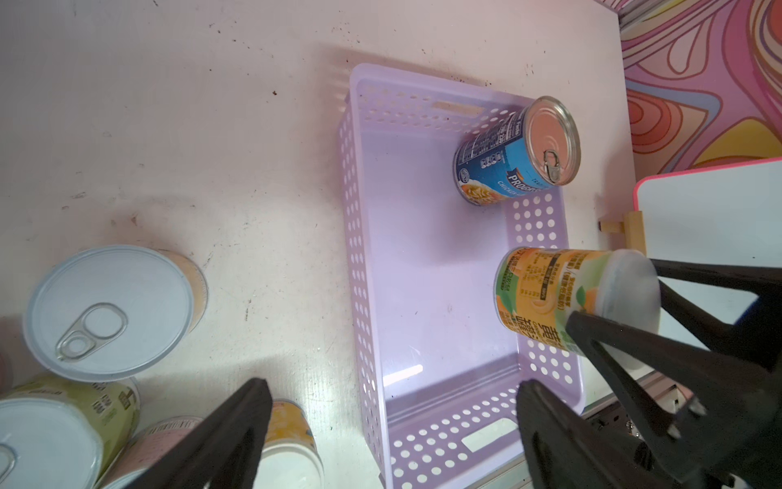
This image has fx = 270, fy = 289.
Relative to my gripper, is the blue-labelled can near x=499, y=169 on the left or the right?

right

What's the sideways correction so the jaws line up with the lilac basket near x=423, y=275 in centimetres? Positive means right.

+4

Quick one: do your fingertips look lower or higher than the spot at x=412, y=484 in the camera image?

higher

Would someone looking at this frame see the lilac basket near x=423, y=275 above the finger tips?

yes

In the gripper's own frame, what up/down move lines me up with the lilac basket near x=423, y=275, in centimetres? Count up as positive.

-9

